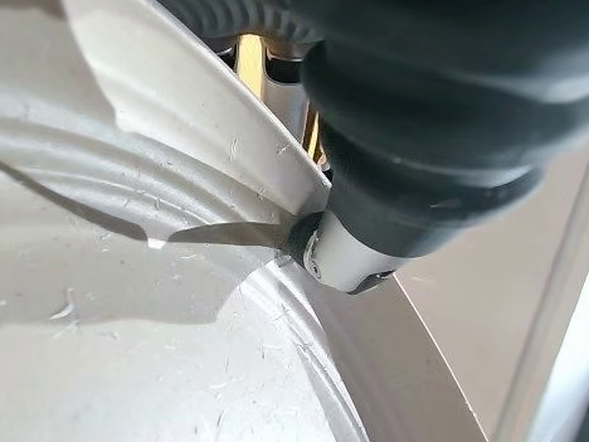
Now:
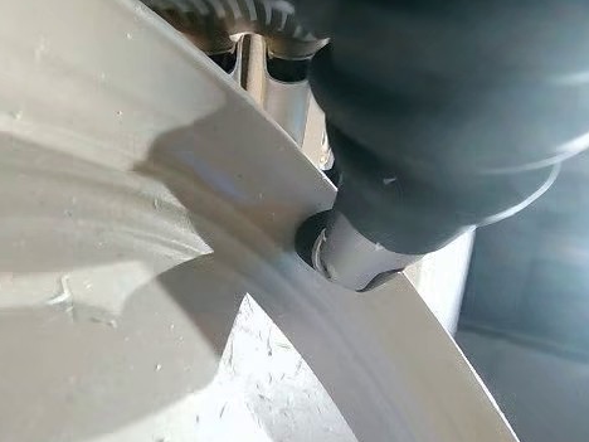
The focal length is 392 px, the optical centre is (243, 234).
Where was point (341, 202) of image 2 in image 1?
on the gripper
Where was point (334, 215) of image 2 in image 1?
on the gripper
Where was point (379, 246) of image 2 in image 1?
on the gripper
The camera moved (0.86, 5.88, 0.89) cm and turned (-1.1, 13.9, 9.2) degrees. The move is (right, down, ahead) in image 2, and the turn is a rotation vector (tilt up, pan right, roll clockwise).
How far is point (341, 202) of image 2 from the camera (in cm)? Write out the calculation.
Same point in image 1: it moves with the camera, so can't triangulate
Estimated depth ≈ 8.1 cm
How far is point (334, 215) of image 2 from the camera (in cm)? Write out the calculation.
Same point in image 1: it moves with the camera, so can't triangulate
Estimated depth ≈ 8.8 cm
